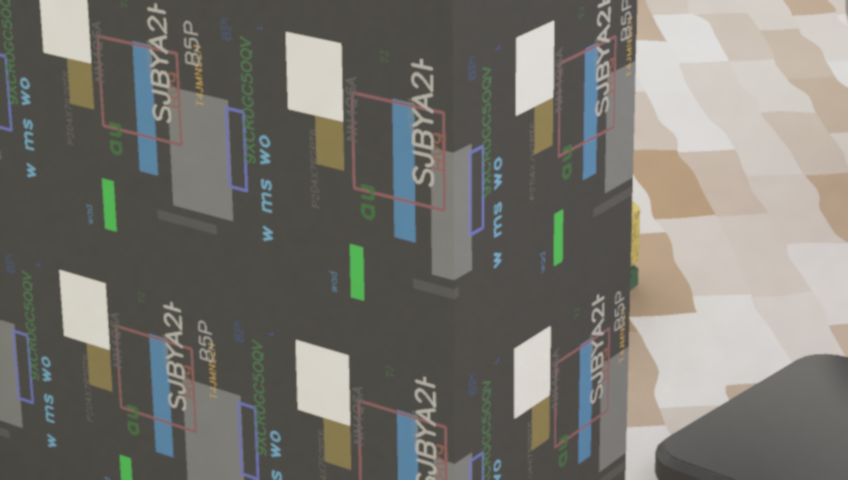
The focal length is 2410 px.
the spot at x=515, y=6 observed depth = 40.2 cm
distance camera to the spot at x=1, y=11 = 44.8 cm
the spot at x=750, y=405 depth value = 55.9 cm
